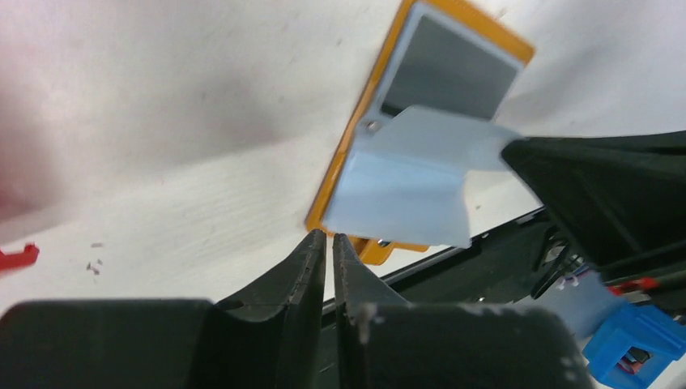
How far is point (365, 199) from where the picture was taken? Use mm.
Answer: 236 millimeters.
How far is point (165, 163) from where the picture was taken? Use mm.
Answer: 170 millimeters.
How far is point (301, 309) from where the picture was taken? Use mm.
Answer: 78 millimeters.
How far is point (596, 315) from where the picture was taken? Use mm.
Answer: 678 millimeters.
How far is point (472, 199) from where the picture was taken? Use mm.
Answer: 297 millimeters.
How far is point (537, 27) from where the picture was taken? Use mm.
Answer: 225 millimeters.
